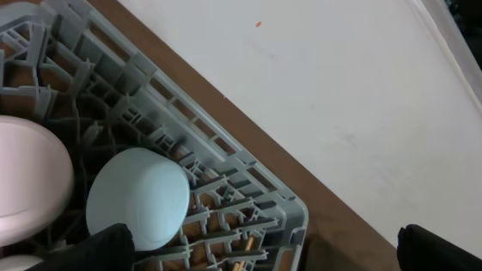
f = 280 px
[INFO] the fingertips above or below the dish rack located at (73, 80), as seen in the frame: below
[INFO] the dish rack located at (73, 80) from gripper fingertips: 0.357 m
